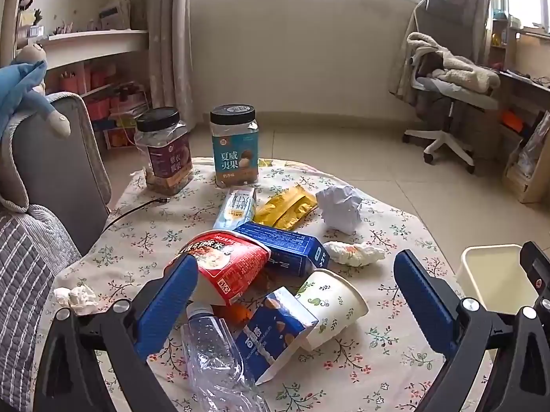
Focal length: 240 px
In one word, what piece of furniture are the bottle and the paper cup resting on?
Table
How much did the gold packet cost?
The photo doesn't show what the gold packet cost.
Looking at the picture, what's the actual width of the wadded tissue @ <354, 254>, in cm? Return JSON.
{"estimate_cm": 3.5}
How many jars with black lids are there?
Two jars
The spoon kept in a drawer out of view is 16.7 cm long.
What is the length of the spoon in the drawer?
16.7 cm
